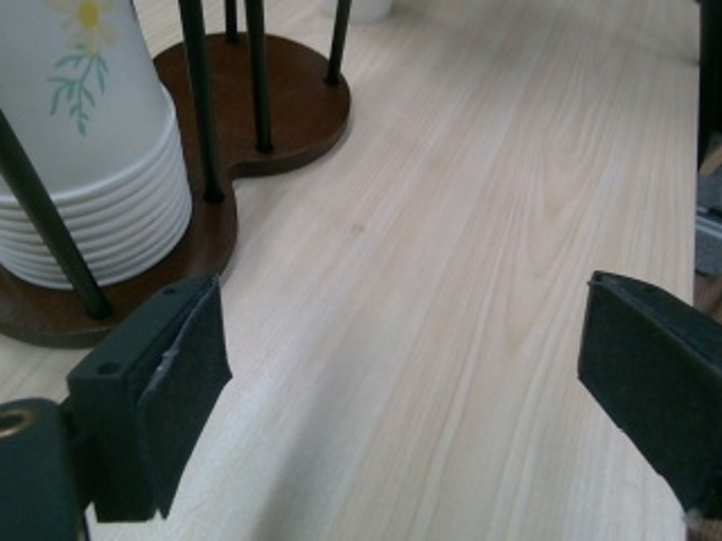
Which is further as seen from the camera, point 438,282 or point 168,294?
point 438,282

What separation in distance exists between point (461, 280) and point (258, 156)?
0.106 metres

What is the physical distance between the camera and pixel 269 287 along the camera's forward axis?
0.196 m

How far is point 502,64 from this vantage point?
1.039ft

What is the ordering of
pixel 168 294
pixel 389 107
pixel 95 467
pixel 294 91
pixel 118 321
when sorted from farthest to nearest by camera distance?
pixel 389 107, pixel 294 91, pixel 118 321, pixel 168 294, pixel 95 467

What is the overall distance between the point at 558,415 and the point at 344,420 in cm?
7.9

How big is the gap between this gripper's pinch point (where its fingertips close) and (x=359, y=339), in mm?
77

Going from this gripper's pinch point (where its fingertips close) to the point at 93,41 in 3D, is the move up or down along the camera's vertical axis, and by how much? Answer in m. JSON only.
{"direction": "up", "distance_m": 0.064}

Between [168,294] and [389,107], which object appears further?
[389,107]

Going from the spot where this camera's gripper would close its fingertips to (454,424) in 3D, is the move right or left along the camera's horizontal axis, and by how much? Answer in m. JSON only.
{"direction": "right", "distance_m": 0.024}

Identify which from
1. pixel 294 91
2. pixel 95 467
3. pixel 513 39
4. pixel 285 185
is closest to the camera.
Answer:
pixel 95 467

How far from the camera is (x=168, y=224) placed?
175 mm

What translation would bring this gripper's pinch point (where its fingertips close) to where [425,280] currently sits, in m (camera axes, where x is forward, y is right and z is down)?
(0.095, 0.018, -0.003)

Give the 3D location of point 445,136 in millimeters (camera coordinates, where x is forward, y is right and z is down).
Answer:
(266, 46, -73)

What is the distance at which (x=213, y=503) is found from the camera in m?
0.148

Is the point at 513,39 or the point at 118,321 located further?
the point at 513,39

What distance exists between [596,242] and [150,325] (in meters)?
0.217

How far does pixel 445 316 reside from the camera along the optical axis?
7.83 inches

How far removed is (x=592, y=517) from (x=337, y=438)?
0.289 ft

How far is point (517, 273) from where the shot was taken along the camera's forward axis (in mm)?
217

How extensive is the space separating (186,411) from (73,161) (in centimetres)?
8.9

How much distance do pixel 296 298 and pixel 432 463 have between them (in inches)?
3.10

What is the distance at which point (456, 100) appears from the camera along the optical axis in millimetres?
286

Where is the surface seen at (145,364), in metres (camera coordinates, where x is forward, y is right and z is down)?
(0.068, -0.030, 0.013)

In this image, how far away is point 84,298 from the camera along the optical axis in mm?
155

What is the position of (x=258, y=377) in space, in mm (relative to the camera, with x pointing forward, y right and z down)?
(173, -36, 38)

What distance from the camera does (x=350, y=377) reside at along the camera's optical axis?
7.01 inches
